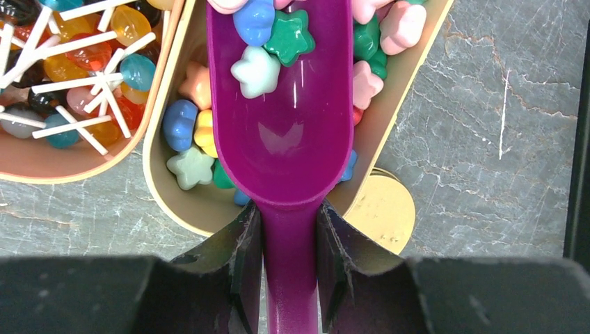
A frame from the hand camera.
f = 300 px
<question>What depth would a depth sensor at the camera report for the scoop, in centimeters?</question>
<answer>The distance between the lens and the scoop is 14.9 cm.</answer>
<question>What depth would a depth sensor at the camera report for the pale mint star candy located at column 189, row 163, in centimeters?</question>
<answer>The distance between the lens and the pale mint star candy located at column 189, row 163 is 14.8 cm.</answer>
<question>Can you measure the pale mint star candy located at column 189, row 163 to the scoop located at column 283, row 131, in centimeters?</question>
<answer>From the pale mint star candy located at column 189, row 163 to the scoop located at column 283, row 131 it is 4.9 cm.</answer>
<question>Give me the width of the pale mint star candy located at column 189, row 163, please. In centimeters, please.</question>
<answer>Measured across, the pale mint star candy located at column 189, row 163 comes to 2.0 cm.</answer>
